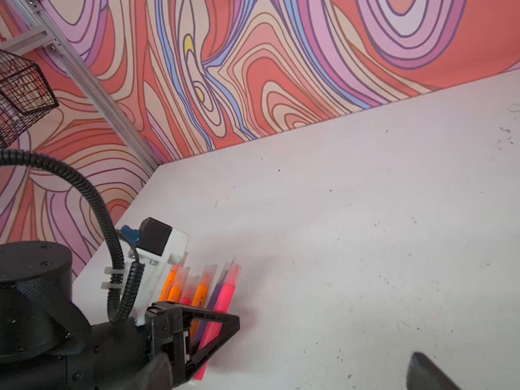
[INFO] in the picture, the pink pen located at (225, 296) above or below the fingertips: above
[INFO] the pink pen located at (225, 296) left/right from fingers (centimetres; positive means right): -6.9
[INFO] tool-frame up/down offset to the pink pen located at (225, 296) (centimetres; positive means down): 16.6
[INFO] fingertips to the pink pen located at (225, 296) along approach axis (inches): 8.2
